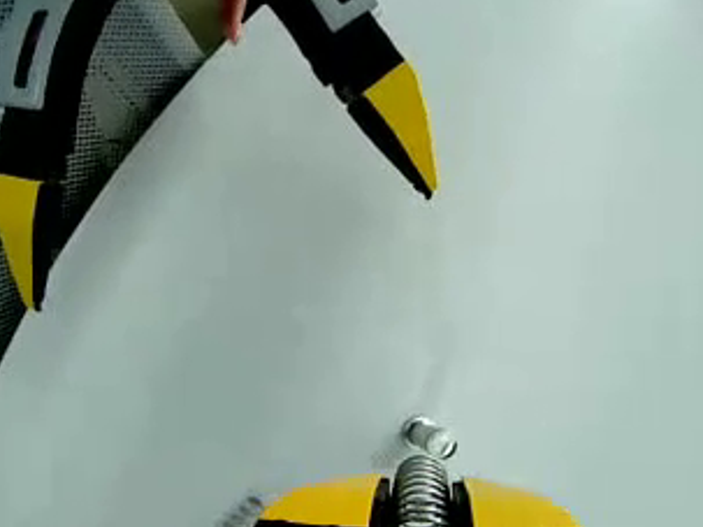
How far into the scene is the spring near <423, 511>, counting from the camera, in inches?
Maybe 3.8 inches.

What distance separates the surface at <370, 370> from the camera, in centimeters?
About 23.6 centimeters.

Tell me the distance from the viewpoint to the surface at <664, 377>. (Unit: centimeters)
Depth: 23.6 centimeters.

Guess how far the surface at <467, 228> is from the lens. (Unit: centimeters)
The depth is 25.6 centimeters.

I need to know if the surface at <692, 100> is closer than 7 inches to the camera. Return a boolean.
False

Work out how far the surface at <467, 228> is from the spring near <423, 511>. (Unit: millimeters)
Roughly 181 millimeters in a straight line.

